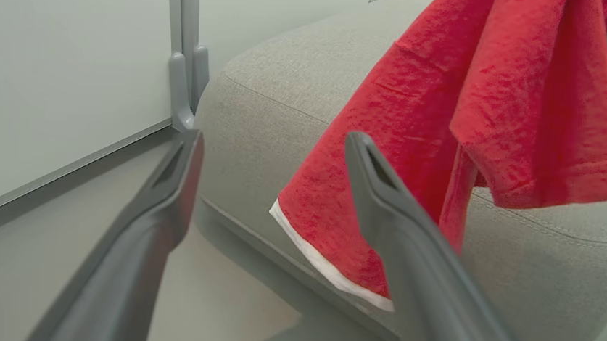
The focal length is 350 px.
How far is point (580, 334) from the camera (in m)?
0.322
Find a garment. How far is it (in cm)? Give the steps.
Position in the image: (484, 103)
Edge pixels: (406, 32), (594, 201)
Span in the image = √((594 - 406)² + (201 - 32)²) = 253 px
Real span ≈ 12.8 cm
Depth = focal length × real span / span in the image = 350 × 12.8 / 253 = 17.7 cm
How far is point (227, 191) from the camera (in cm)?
53.3
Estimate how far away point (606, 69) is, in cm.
14.4
